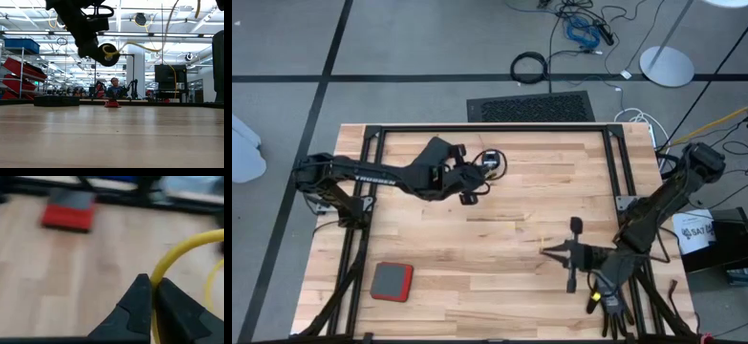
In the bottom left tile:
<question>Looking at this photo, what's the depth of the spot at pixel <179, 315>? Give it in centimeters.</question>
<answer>Approximately 7.0 cm.</answer>
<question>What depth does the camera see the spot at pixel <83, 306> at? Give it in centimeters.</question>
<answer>Approximately 37.2 cm.</answer>
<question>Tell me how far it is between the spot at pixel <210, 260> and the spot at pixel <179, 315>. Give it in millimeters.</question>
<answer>Approximately 488 mm.</answer>
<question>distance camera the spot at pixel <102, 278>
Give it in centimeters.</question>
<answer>Approximately 42.5 cm.</answer>
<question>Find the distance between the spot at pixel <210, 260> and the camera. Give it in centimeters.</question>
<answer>Approximately 51.7 cm.</answer>
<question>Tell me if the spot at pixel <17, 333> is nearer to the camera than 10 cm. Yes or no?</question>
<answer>No.</answer>
